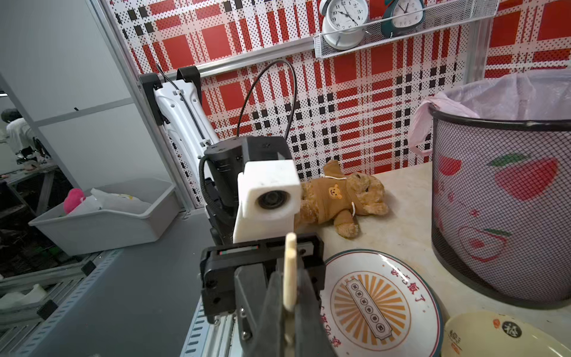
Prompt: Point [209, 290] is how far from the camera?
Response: Maybe 15 cm.

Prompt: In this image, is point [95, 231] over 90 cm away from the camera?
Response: No.

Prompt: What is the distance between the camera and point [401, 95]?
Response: Roughly 67 cm.

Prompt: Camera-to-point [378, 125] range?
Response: It's 70 cm away.

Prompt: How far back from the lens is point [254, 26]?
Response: Maybe 57 cm.

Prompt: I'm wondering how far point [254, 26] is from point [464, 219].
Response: Looks like 64 cm.

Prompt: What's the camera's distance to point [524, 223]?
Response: 25 cm or so.

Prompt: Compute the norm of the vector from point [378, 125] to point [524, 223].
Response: Roughly 51 cm.

